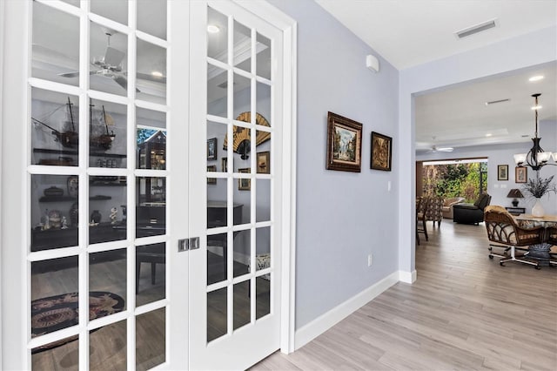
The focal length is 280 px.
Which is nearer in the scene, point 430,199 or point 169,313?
point 169,313

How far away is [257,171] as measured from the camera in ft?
6.28

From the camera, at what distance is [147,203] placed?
1400 mm

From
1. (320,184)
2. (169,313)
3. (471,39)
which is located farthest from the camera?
(471,39)

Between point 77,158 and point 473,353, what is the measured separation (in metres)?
2.80

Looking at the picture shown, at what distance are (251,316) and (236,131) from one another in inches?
48.5

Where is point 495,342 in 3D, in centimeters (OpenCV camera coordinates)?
(170, 123, 220)

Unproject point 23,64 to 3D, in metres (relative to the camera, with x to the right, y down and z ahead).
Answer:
(-0.98, -0.46, 1.07)

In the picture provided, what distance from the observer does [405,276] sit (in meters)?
3.57

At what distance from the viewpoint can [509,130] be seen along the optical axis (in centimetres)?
741

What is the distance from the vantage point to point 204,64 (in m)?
1.59

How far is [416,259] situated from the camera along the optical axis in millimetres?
4684

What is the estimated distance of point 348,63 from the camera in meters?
2.66

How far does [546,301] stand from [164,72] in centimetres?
418

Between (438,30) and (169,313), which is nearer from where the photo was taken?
(169,313)

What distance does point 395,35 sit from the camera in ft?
9.07

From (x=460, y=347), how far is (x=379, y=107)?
238cm

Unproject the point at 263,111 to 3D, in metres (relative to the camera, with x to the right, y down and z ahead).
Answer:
(-0.11, -0.52, 1.95)

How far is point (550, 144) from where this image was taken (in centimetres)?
644

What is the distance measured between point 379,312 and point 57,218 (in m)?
2.71

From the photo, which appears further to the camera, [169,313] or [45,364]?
[169,313]

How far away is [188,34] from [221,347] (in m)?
1.81

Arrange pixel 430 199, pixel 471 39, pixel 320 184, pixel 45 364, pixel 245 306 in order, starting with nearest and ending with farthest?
pixel 45 364 < pixel 245 306 < pixel 320 184 < pixel 471 39 < pixel 430 199
